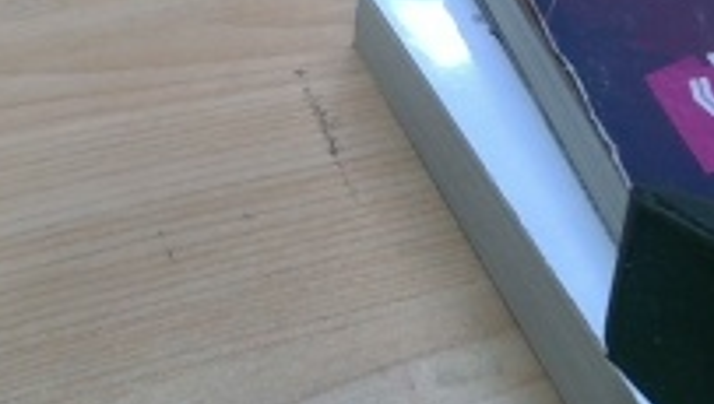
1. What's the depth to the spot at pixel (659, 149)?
Close to 14.7 centimeters.
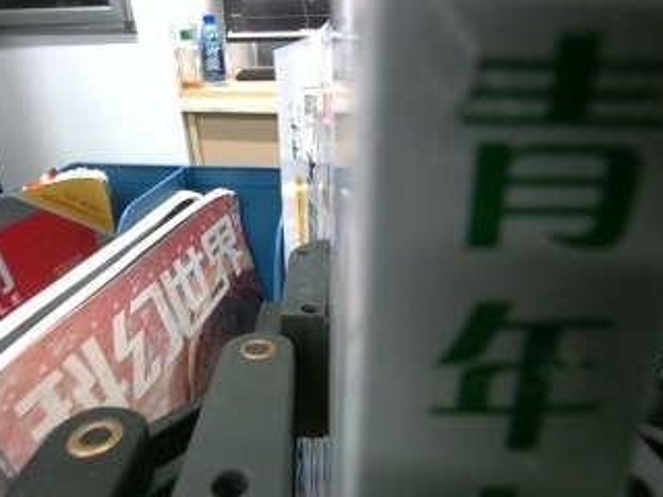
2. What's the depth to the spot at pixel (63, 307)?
Close to 17.2 centimeters.
